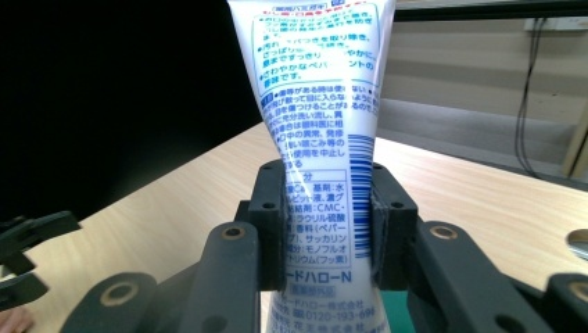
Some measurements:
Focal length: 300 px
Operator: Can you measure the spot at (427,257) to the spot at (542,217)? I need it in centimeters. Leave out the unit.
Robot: 34.9
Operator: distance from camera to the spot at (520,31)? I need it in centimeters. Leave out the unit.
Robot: 102.9
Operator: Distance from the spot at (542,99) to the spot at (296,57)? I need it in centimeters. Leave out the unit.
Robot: 139.0
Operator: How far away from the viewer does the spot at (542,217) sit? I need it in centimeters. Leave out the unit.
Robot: 31.9
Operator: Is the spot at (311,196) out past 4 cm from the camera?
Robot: Yes
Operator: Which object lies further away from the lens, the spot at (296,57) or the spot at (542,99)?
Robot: spot at (542,99)
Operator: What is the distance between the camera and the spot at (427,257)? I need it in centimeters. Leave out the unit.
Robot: 6.5
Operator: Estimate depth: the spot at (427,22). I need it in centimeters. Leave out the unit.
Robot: 121.3
